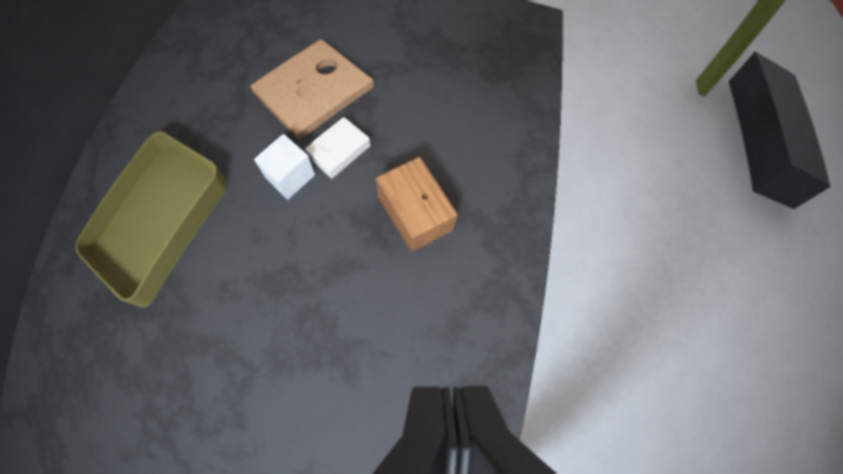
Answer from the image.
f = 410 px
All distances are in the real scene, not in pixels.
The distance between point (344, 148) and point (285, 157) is 75 millimetres.
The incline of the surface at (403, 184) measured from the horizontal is 0 degrees.
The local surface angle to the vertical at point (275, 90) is 90 degrees.
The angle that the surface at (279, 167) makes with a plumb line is 89 degrees.
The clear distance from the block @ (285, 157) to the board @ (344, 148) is 11 millimetres.
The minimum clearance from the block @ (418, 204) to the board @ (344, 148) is 59 millimetres.
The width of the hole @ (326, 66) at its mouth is 32 millimetres.
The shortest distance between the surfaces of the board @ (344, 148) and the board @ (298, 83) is 25 millimetres.
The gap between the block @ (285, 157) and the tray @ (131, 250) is 53 millimetres.
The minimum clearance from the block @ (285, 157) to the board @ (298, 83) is 22 millimetres.
